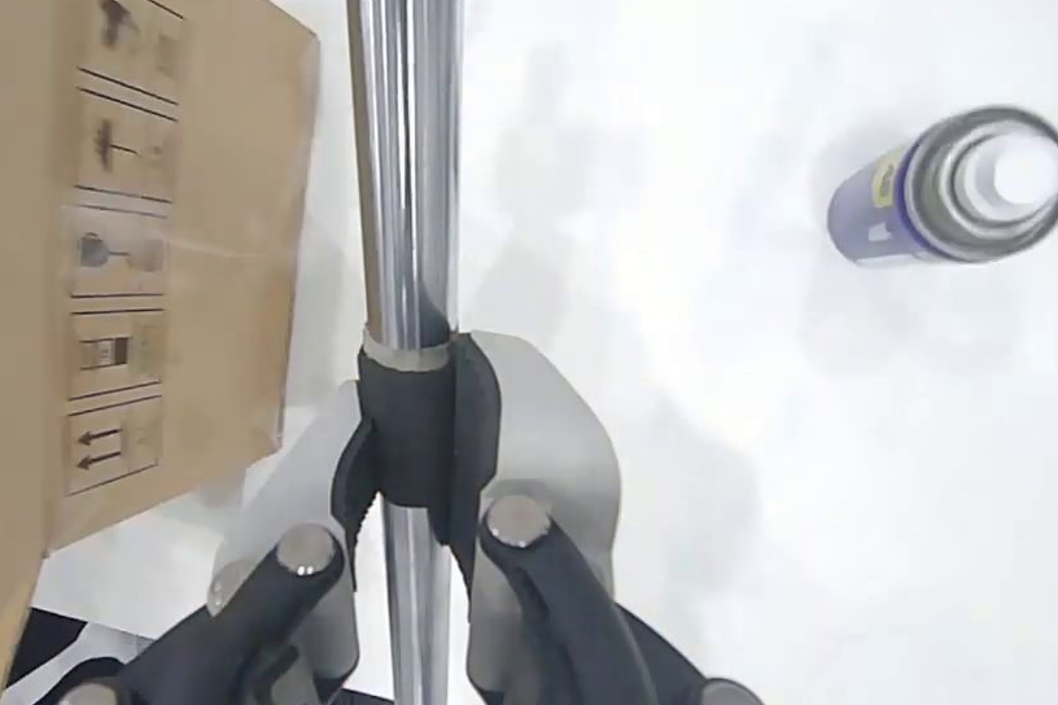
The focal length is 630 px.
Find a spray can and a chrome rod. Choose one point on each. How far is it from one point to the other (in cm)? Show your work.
Spray can: at (945, 187), depth ~ 17.1 cm
Chrome rod: at (392, 58), depth ~ 8.3 cm
Gap across the image ~ 15.1 cm
Depth gap = 17.1 - 8.3 = 8.8 cm
Total distance = sqrt(gap across the image**2 + depth gap**2) = sqrt(15.1**2 + 8.8**2) = 17.5 cm
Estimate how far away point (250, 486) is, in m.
0.395
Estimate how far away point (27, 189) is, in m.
0.180
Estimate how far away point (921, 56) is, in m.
0.249
